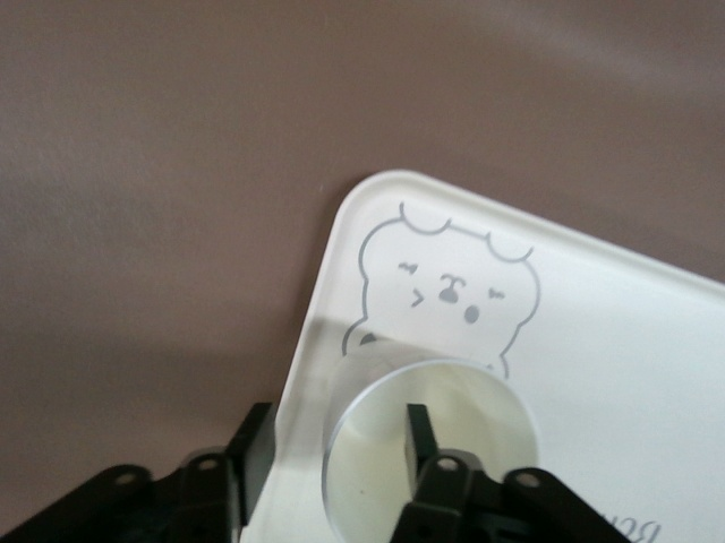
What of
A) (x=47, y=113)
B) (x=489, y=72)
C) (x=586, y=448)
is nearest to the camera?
(x=47, y=113)

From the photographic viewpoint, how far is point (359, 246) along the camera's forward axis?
21.4cm

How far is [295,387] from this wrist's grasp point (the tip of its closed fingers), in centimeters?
5.3

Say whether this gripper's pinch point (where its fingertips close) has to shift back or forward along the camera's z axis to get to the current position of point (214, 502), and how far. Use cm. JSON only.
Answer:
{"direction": "back", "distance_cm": 7.0}

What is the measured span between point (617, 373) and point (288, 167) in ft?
0.70

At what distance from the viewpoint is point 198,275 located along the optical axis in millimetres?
205

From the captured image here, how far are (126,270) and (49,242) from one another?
34 mm

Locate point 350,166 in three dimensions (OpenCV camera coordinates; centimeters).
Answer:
(-0.8, -5.4, 21.6)

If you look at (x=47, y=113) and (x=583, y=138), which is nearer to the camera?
(x=47, y=113)

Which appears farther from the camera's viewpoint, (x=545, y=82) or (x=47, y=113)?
(x=545, y=82)

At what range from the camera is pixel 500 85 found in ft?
0.75

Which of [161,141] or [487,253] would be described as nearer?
[161,141]

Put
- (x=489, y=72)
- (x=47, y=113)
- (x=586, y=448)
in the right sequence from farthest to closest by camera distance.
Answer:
(x=586, y=448) → (x=489, y=72) → (x=47, y=113)

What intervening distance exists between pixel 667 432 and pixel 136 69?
1.126 feet

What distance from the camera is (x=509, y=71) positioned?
22.9cm

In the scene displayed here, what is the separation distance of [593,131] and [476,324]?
4.94 inches

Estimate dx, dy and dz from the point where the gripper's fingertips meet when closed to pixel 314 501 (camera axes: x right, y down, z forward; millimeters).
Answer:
(-15, 49, 51)

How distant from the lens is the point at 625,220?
0.25 m

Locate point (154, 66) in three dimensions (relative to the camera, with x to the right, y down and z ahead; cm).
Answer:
(-9.5, -9.5, 19.6)

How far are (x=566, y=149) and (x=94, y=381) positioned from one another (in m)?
0.26

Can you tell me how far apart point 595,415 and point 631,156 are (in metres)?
0.15

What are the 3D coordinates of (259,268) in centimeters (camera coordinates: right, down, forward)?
(-5.1, -0.4, 21.0)

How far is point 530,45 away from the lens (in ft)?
0.76

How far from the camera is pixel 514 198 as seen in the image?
0.23m

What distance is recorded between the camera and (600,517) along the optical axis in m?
0.10

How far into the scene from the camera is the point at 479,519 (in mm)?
105

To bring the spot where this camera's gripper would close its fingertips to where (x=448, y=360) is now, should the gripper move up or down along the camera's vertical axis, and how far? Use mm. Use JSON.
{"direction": "up", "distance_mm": 25}
